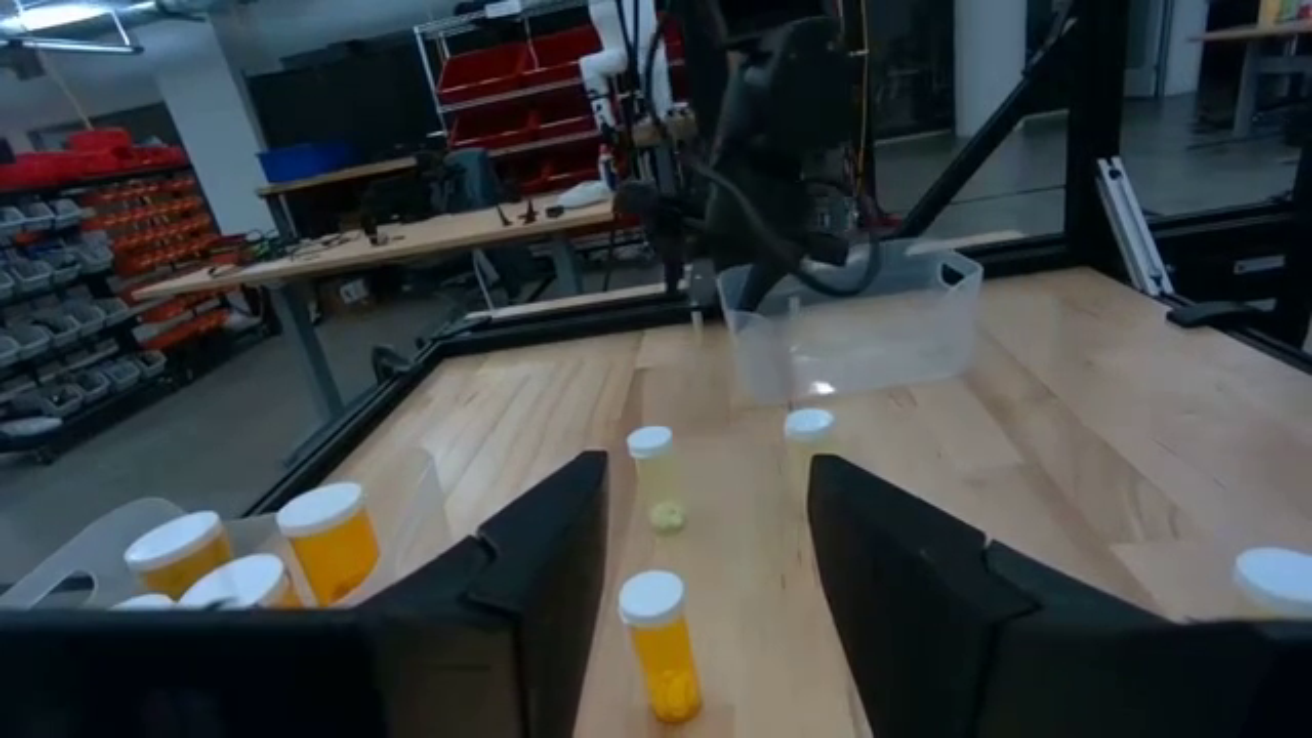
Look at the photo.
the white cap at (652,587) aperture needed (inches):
1
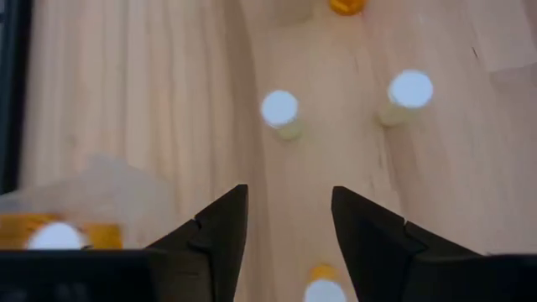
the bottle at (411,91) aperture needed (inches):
1
